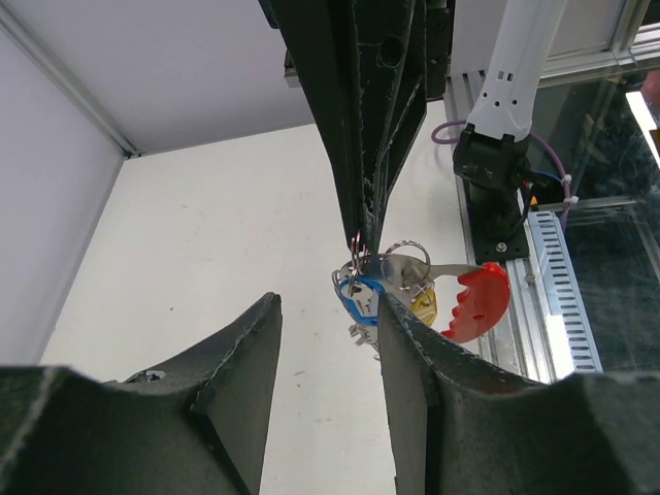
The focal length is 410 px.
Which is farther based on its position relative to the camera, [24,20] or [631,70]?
[24,20]

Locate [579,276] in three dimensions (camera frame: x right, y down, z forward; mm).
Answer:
(315, 32, 508)

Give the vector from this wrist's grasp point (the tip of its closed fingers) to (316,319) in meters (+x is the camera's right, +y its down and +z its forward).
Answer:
(-0.020, 0.078, 0.427)

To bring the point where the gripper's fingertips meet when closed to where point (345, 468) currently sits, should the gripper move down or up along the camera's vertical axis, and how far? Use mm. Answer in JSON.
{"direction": "down", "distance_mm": 234}

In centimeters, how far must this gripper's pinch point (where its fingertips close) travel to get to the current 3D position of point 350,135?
6.2

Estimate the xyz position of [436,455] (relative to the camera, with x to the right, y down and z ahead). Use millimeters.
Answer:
(18, 34, 68)

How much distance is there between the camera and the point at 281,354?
56.2cm

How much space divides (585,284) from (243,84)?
67.1 centimetres

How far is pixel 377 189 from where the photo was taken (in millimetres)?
160

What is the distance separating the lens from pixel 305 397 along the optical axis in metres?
0.522

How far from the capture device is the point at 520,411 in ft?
0.143

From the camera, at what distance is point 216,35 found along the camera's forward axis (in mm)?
700

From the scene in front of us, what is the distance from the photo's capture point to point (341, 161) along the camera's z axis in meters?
0.155

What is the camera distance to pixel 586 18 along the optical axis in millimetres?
654

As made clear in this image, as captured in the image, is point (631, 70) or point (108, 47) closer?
point (631, 70)

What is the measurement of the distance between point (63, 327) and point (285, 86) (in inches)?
23.49

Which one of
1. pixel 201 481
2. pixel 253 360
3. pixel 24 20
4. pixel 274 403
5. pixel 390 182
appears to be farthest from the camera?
pixel 24 20

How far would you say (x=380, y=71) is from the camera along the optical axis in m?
0.137

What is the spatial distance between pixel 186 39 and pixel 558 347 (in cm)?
75.5

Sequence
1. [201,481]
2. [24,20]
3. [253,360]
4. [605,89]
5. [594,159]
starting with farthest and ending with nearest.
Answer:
[24,20] → [605,89] → [594,159] → [253,360] → [201,481]

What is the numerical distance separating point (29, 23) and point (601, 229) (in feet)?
3.233

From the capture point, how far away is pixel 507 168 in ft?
1.550

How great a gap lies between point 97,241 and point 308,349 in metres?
0.518

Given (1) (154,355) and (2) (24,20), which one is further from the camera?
(2) (24,20)

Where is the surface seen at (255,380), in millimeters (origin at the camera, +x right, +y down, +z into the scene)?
(-18, 31, 98)

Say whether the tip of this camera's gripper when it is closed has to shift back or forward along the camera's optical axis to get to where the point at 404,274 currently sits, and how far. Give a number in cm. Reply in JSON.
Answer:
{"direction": "forward", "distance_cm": 3.9}

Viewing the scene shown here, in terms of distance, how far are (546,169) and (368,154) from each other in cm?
55.0
